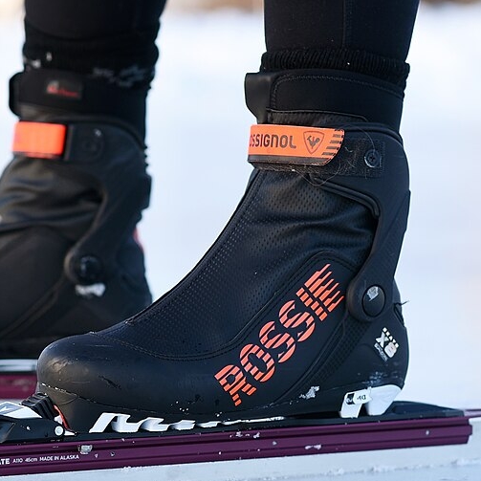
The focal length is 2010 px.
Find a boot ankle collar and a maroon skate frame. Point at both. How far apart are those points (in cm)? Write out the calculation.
Boot ankle collar: pixel (322, 98), depth ≈ 151.7 cm
Maroon skate frame: pixel (180, 448), depth ≈ 148.2 cm
Offset across the image ≈ 28.3 cm
Depth offset = 151.7 - 148.2 = 3.5 cm
Straight-line distance = √(offset across the image² + depth offset²) = √(28.3² + 3.5²) = 28.5 cm
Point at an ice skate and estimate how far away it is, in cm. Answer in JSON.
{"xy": [243, 335], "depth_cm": 150.8}
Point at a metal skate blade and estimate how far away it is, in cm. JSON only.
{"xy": [185, 473], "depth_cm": 148.5}
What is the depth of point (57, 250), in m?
1.80
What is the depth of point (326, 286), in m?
1.53
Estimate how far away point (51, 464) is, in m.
1.44
